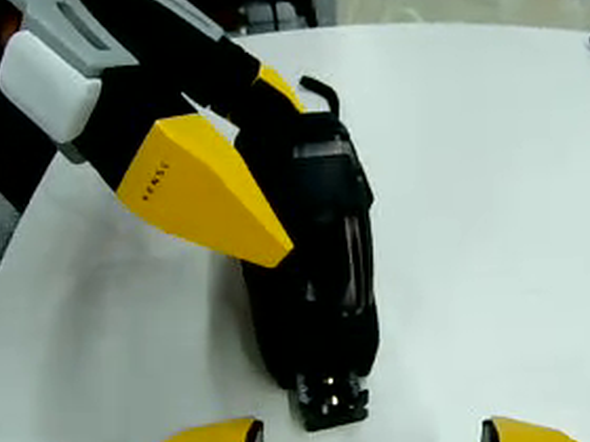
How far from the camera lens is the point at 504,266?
0.704 feet

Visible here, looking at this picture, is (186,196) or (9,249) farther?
(9,249)

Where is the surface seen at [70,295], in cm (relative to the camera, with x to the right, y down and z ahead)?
(-12.8, 4.2, 22.8)

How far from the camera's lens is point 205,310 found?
0.214m

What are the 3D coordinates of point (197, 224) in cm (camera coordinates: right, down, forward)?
(-2.7, 0.1, 12.2)

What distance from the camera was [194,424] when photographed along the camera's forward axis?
169 millimetres

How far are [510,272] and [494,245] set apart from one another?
0.021 metres

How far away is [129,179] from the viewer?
0.392 feet

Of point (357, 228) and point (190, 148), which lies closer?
point (190, 148)

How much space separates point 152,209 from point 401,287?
13.5cm

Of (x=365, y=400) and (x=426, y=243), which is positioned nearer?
(x=365, y=400)

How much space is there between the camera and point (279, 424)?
0.548 ft

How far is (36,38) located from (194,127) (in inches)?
2.18

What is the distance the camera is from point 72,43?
0.355ft

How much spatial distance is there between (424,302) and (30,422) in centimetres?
20.0

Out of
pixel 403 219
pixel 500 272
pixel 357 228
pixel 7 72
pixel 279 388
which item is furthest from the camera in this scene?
pixel 403 219

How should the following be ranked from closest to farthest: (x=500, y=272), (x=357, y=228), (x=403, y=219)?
(x=357, y=228) < (x=500, y=272) < (x=403, y=219)

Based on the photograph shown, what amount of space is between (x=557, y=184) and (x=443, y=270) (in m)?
0.115

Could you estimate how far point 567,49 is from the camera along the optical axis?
43.7cm

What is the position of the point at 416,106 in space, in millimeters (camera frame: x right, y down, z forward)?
(97, -94, 346)

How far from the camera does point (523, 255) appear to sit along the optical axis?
21.7cm

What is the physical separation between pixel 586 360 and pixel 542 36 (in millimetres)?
461

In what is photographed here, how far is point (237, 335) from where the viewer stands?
202 millimetres
